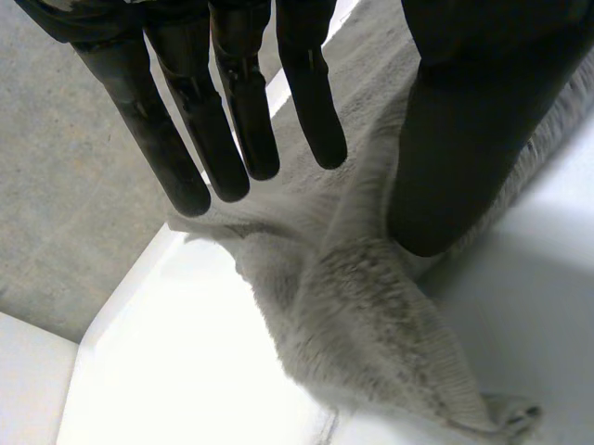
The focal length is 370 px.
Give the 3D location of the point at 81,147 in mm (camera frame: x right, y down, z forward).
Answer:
(-343, -123, 572)

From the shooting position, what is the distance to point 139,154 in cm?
60.8

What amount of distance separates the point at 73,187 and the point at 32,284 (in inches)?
6.61

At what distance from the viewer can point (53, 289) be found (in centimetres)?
59.0

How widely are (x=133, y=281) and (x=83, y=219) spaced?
140mm

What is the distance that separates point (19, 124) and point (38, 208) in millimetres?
126

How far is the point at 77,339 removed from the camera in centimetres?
61.4

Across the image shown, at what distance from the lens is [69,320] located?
0.608 metres

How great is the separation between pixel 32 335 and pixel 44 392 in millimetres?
131

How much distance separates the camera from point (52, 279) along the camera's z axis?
1.927ft

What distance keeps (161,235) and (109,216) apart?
0.093m

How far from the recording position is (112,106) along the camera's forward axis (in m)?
0.581

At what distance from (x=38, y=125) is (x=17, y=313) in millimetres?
299

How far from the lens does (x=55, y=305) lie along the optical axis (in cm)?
59.5

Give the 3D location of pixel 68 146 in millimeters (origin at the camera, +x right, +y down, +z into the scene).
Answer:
(-358, -123, 564)

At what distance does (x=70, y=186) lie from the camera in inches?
22.61

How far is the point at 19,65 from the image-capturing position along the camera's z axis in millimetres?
521

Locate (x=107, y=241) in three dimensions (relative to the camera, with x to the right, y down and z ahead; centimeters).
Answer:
(-32.2, 2.7, 61.1)
